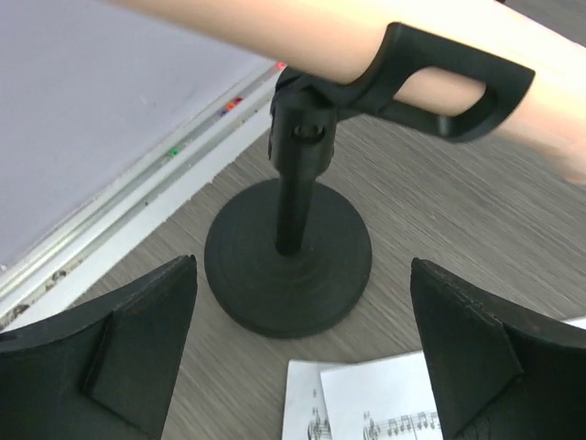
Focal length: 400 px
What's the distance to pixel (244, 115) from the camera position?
approx. 33.2 centimeters
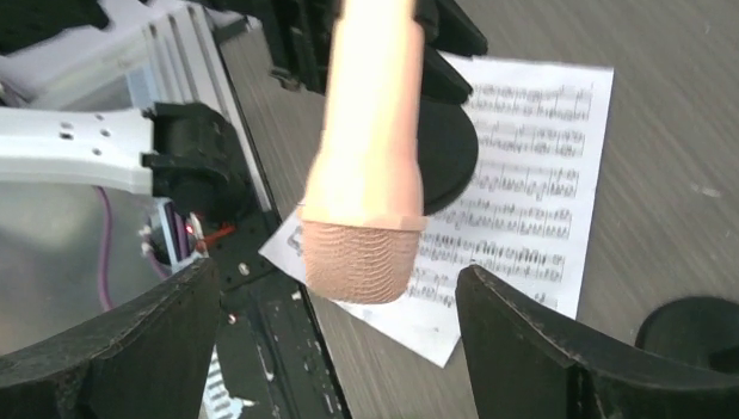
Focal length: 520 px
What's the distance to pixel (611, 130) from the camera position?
approx. 50.6 centimeters
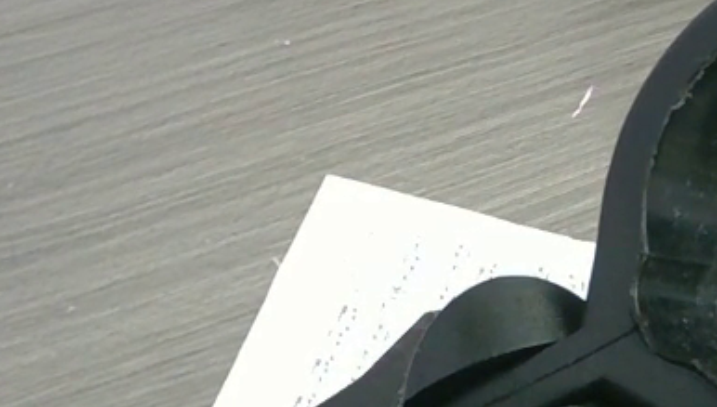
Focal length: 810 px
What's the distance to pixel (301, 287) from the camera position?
approx. 40.1 centimeters
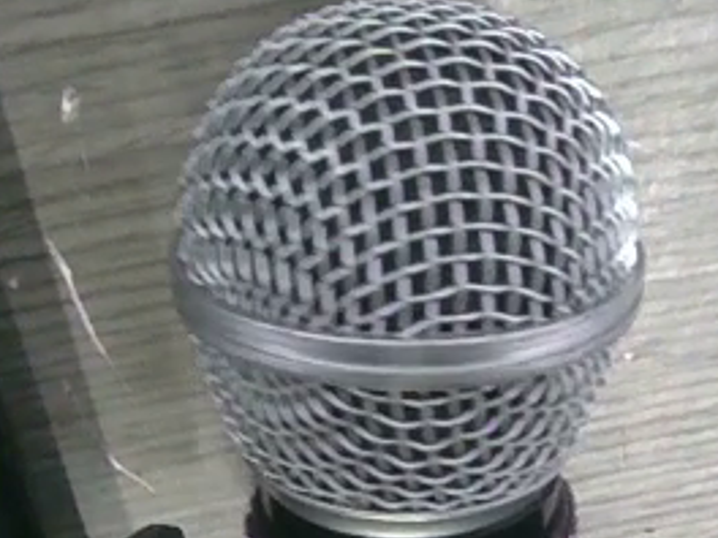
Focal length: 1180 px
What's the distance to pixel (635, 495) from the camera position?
approx. 17.1 centimeters
